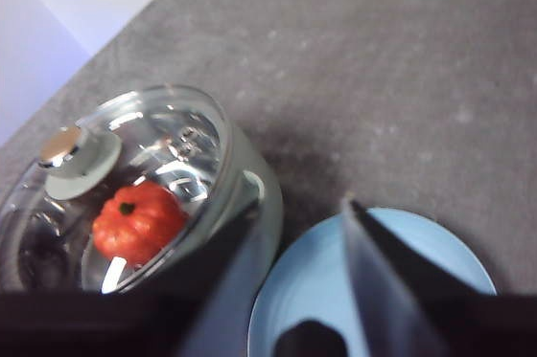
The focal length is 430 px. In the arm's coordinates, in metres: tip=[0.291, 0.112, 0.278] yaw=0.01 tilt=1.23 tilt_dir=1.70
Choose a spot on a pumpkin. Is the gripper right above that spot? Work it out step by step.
Pumpkin: at (138, 222)
Spot straight below the gripper: below the picture
Offset right in the picture ≈ -0.205 m
Offset up in the picture ≈ 0.149 m
Picture right, in the arm's axes = (cos(yaw), sin(yaw)) = (cos(0.01), sin(0.01)) = (1.000, 0.010)
Picture up, in the arm's axes = (-sin(yaw), cos(yaw)) = (-0.010, 1.000)
Move = offset right · picture right + offset up · picture up = -0.205 · (1.000, 0.010) + 0.149 · (-0.010, 1.000) = (-0.206, 0.147) m
New position = tip + move = (0.291, 0.112) + (-0.206, 0.147) = (0.085, 0.259) m
Length of the move = √((-0.206)² + 0.147²) = 0.253 m
Lined up (within 0.02 m)? 0.253 ≥ 0.02, so no
